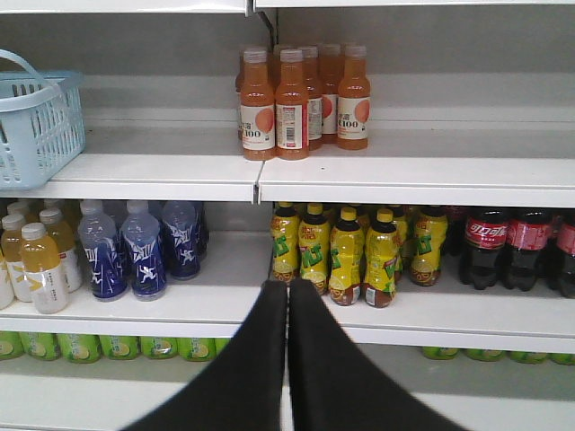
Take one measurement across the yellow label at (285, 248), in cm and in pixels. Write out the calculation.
Real size ~ 4.9 cm
Edge pixels: (273, 248), (296, 248)
Apparent size = 296 - 273 = 23 px
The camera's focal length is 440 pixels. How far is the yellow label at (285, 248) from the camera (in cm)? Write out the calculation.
Depth = focal length * real size / apparent size = 440 * 4.9 / 23 = 93.7 cm
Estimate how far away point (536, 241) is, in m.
0.889
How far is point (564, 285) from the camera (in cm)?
91.2
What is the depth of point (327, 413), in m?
0.061
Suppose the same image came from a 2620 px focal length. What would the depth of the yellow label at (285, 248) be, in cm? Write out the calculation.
Depth = focal length * real size / apparent size = 2620 * 4.9 / 23 = 558.2 cm
